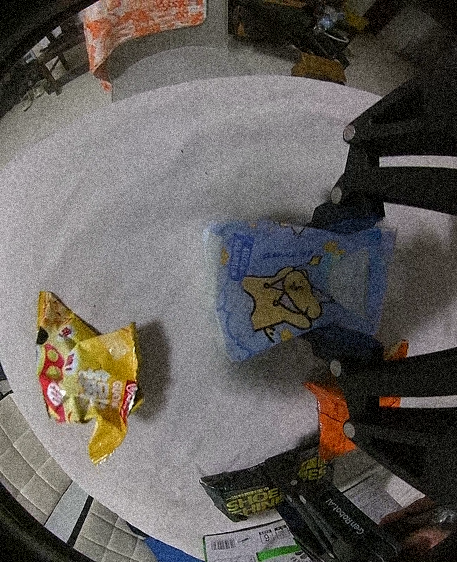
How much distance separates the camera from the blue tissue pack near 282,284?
0.092m
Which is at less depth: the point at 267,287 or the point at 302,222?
The point at 267,287
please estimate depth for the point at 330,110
0.126m
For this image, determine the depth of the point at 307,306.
0.094m
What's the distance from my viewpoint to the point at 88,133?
0.100m
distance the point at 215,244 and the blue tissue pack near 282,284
0.033m
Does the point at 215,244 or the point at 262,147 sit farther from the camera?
The point at 262,147
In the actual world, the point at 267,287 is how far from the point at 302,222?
0.060m
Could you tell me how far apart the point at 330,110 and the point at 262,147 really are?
0.084m
